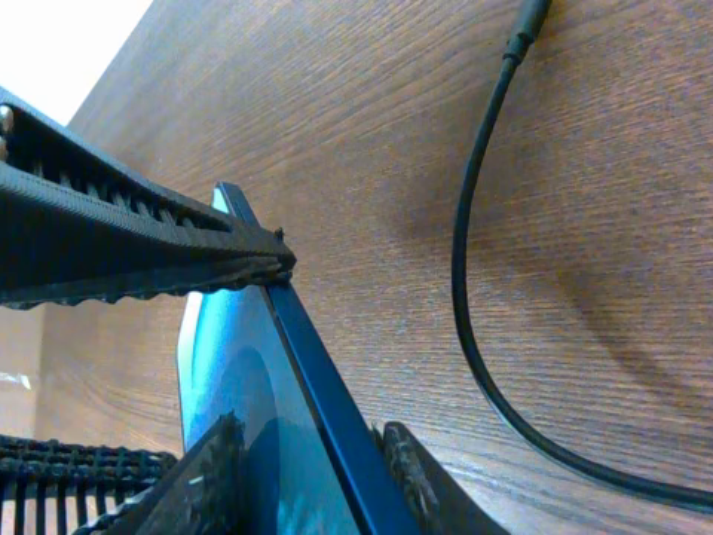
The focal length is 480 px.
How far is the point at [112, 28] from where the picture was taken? 53.6 cm
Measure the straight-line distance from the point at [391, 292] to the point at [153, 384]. 26.5 cm
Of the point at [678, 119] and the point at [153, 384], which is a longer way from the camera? the point at [153, 384]
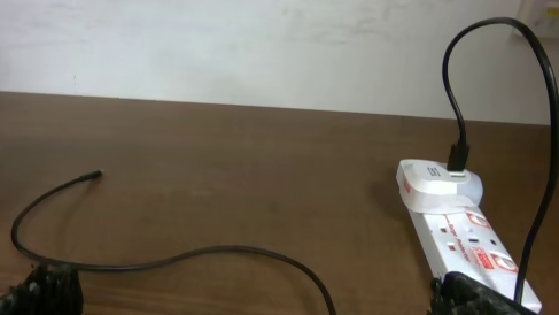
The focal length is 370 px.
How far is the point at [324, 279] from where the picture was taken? 31.7 cm
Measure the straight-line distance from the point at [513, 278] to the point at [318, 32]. 41.2 cm
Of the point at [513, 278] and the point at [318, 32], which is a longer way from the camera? the point at [318, 32]
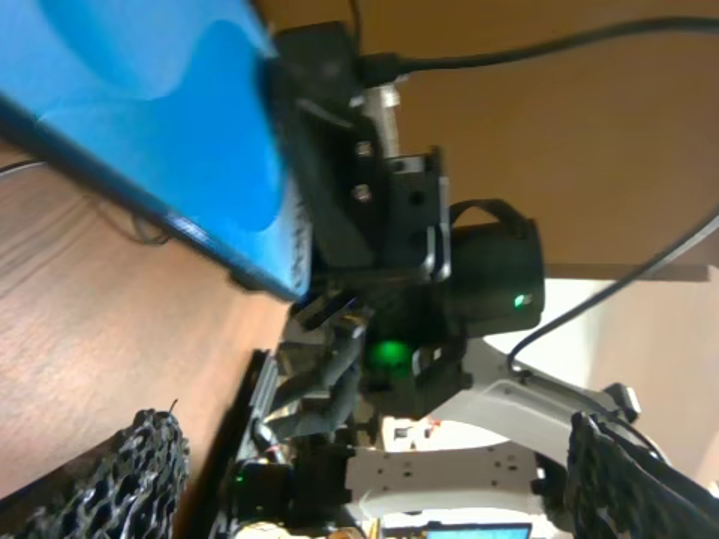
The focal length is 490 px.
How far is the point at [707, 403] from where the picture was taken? 295.1 cm
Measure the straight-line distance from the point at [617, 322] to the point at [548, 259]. 214.8 cm
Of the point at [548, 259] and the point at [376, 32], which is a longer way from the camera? the point at [548, 259]
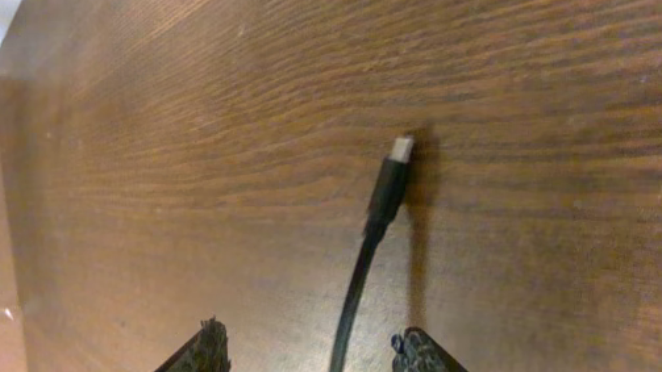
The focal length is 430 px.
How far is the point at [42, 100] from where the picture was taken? 47.5 cm
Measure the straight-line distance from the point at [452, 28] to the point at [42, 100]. 51.0 cm
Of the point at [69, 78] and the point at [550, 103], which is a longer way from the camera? the point at [69, 78]
